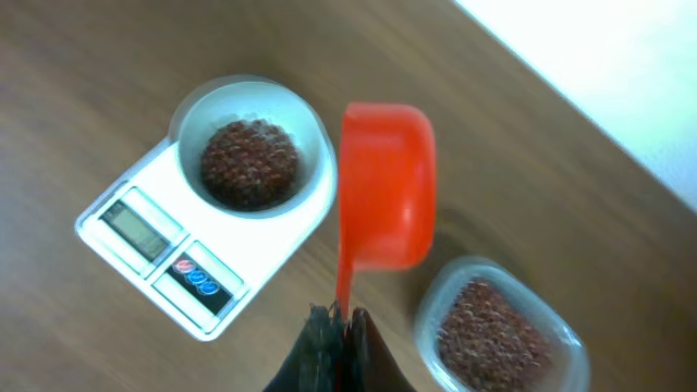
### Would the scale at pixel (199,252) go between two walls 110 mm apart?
no

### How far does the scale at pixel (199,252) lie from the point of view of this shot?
Looks like 31.9 cm.

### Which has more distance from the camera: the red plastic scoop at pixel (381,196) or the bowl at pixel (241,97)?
The bowl is the farther one.

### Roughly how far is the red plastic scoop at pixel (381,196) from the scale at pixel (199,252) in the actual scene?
Roughly 25.6 cm in a straight line.

